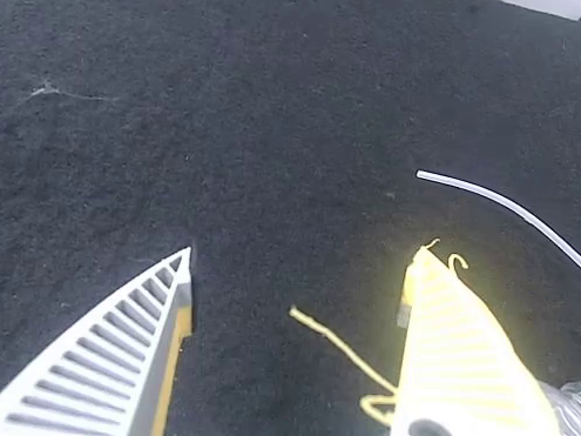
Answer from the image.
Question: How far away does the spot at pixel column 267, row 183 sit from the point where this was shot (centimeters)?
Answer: 24.7 cm

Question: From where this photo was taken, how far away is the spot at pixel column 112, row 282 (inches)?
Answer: 8.0 in

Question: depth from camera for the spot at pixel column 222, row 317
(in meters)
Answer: 0.203 m

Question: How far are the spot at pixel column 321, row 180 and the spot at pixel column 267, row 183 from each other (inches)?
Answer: 1.0 in

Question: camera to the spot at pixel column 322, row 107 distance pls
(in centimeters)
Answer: 28.6 cm

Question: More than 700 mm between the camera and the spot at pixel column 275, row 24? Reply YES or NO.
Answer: NO

